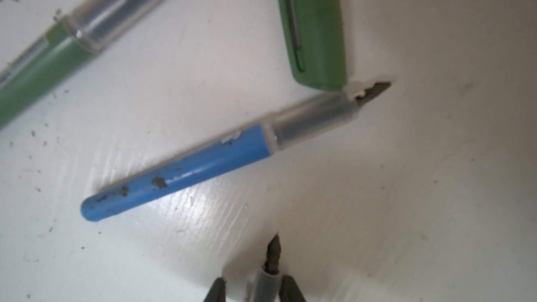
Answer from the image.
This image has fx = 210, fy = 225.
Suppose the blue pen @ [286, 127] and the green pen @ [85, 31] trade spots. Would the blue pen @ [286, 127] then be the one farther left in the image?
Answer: Yes.
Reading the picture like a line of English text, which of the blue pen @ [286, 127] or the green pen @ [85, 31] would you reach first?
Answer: The green pen.
